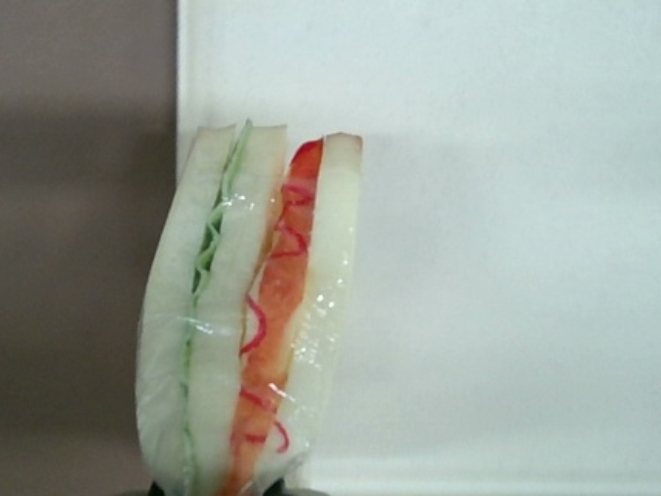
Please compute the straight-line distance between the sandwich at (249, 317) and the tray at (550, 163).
About 6.6 inches.

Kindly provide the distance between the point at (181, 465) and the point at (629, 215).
Somewhere around 8.6 inches.

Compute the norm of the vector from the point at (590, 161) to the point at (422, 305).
The distance is about 3.6 inches.

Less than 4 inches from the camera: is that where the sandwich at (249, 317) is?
Nope

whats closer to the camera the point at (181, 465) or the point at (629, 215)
The point at (181, 465) sits closer.

